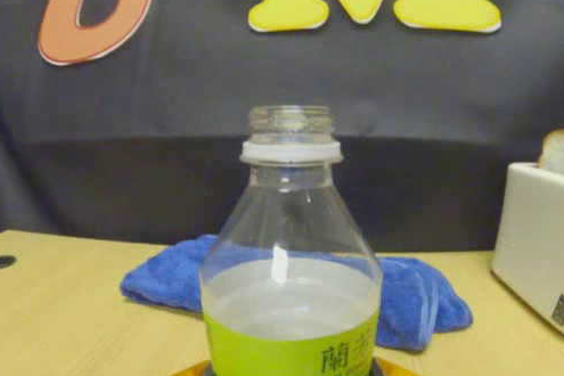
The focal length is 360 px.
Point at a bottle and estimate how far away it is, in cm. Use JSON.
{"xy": [292, 268], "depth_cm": 10.0}
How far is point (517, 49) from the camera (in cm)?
37.2
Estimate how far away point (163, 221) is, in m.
0.516
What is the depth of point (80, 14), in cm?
48.2
